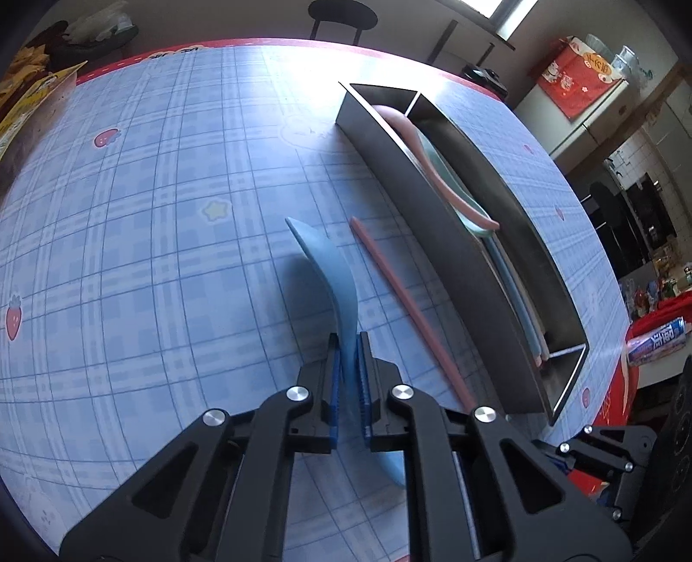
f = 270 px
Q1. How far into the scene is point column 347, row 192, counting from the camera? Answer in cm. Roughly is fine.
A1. approx. 17 cm

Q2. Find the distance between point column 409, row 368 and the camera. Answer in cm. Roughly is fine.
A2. approx. 14 cm

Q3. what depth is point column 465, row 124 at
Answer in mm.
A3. approx. 299 mm

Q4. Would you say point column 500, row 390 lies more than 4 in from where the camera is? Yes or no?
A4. yes

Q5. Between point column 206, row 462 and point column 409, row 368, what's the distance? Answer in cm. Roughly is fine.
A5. approx. 11 cm

